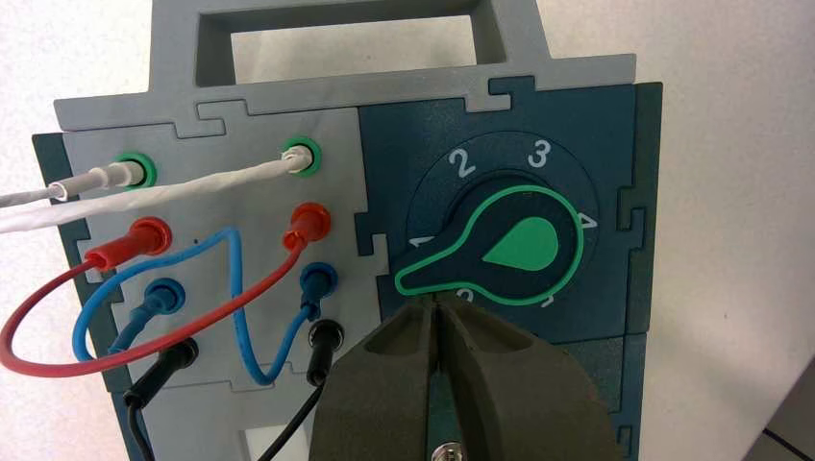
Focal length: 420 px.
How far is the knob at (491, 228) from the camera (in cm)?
15.2
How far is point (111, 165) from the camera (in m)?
0.14
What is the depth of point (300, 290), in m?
0.16
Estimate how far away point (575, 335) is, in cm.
17.3
